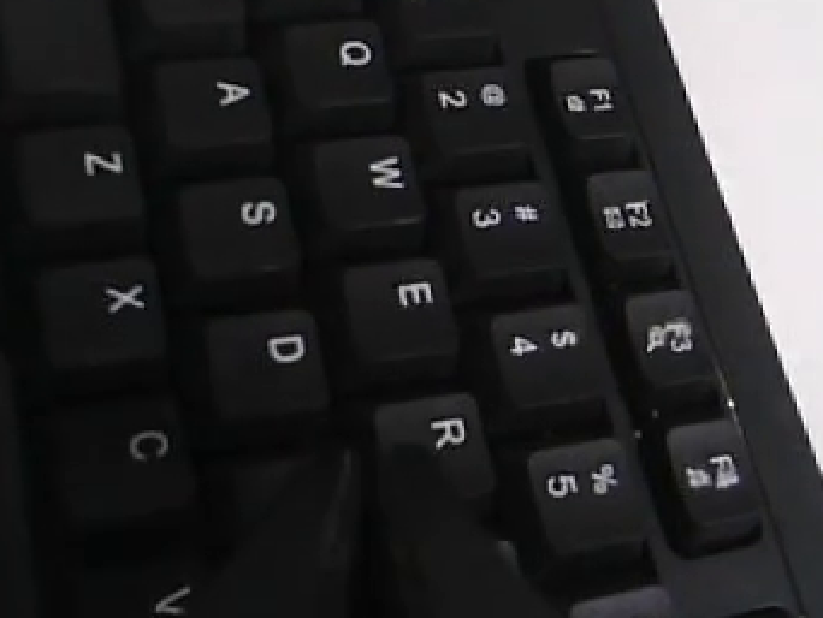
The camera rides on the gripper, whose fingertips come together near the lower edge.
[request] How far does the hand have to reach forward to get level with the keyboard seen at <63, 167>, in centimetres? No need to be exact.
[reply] 5 centimetres more.
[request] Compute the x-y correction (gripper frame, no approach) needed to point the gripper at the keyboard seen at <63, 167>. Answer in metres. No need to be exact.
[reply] Move 0.04 metres to the left and 0.03 metres up.
